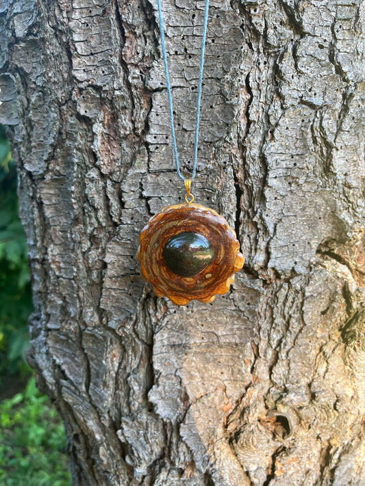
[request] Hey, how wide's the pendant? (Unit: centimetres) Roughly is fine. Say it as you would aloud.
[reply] four centimetres
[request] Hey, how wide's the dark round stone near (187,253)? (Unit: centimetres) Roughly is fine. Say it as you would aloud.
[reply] two centimetres
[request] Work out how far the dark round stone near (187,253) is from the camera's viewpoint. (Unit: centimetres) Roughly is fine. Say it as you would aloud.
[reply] twenty-three centimetres
